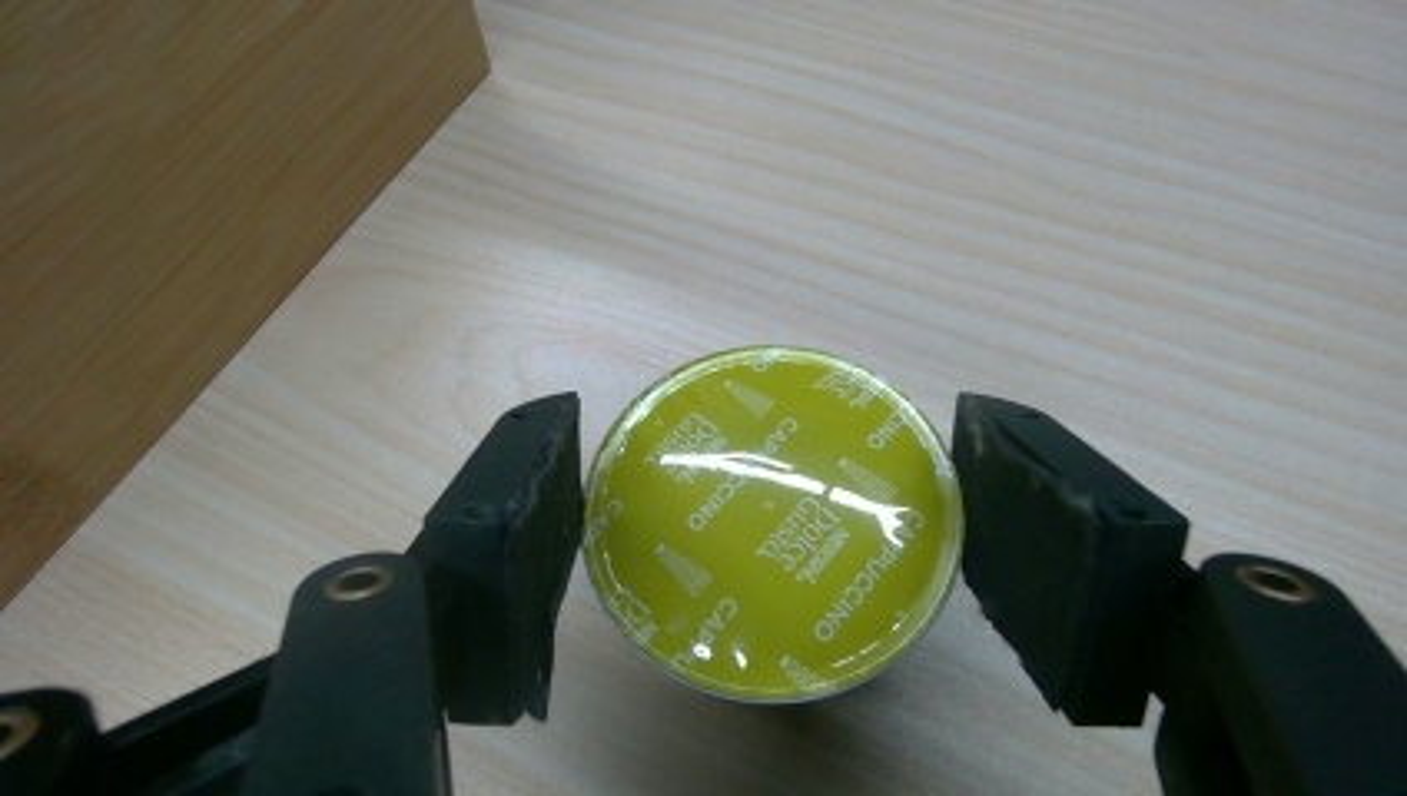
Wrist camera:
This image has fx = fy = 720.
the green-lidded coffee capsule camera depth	8.6 centimetres
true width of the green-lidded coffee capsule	4.5 centimetres
